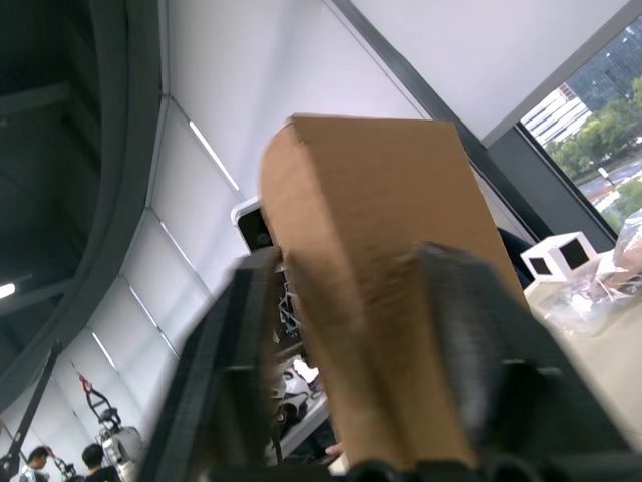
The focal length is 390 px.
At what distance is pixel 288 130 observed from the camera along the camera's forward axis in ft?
0.322

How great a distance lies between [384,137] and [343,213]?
3.3 centimetres

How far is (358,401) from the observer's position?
0.091 meters

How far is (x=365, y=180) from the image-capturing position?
10.3 cm

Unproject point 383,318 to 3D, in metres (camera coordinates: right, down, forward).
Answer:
(0.014, 0.018, 0.089)

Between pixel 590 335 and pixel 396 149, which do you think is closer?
pixel 396 149

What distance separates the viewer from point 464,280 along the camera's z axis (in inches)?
2.96

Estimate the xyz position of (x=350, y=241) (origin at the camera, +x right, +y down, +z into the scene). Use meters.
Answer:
(0.006, 0.000, 0.093)

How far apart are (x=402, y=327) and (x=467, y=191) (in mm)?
62

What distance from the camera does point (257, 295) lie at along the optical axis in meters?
0.074

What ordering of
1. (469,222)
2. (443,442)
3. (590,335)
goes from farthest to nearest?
1. (590,335)
2. (469,222)
3. (443,442)

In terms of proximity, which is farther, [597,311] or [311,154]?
[597,311]

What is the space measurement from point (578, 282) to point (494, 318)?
0.604 metres

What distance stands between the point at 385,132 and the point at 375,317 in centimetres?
5.6

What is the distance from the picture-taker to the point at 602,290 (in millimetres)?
516

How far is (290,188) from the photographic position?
0.101 m

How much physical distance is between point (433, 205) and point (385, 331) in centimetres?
4.4

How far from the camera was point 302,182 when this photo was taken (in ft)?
0.318

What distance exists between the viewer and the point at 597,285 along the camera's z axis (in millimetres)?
524

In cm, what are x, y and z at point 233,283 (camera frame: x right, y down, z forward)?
(-1.8, 0.9, 7.8)

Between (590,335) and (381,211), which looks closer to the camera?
(381,211)

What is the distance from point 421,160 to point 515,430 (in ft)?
0.260

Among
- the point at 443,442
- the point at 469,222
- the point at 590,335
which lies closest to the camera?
the point at 443,442
